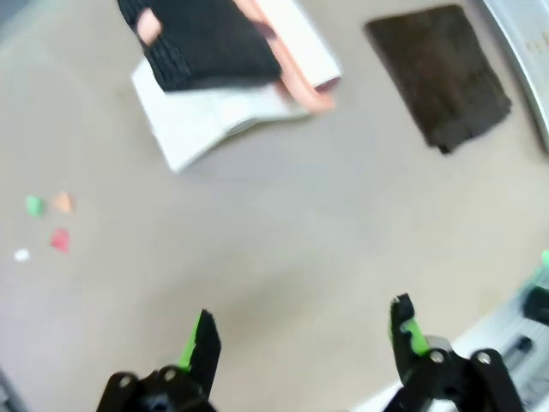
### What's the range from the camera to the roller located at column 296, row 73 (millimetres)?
214 mm

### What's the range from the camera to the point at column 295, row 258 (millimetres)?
286 mm

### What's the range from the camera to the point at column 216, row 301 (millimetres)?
277 mm

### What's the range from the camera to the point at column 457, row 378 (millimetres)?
75 mm

